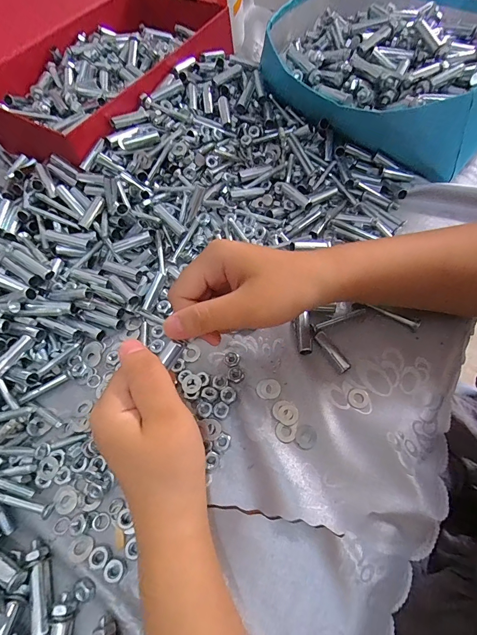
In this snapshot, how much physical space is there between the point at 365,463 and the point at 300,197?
25.8 centimetres

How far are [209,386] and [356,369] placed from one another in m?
0.127

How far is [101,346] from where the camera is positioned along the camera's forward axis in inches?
12.23

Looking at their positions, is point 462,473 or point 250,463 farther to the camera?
point 462,473

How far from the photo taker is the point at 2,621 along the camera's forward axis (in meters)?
0.217

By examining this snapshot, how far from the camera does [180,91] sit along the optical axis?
1.281 feet

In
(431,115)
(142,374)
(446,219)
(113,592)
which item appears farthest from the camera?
(446,219)

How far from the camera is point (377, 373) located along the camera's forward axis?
0.276 m

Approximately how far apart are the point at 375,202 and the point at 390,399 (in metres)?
0.219

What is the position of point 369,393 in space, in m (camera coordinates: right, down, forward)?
(0.110, 0.063, 0.269)

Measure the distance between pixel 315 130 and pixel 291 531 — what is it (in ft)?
1.304

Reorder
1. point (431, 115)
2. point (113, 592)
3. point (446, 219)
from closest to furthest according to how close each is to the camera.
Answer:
point (113, 592) → point (431, 115) → point (446, 219)

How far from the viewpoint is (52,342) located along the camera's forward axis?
31.2cm

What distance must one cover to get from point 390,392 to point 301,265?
0.458ft

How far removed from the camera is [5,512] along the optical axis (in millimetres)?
248

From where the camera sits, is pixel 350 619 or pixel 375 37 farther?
pixel 375 37

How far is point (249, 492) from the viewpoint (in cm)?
24.6

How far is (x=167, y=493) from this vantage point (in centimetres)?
18.2

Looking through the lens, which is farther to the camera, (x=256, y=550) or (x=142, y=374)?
(x=256, y=550)

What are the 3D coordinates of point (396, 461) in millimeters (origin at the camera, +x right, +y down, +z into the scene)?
(120, 109, 241)

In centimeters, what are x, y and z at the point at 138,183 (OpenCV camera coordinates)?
(-10.7, -14.5, 36.6)

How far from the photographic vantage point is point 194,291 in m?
0.214

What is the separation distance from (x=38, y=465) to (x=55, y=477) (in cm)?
1.6
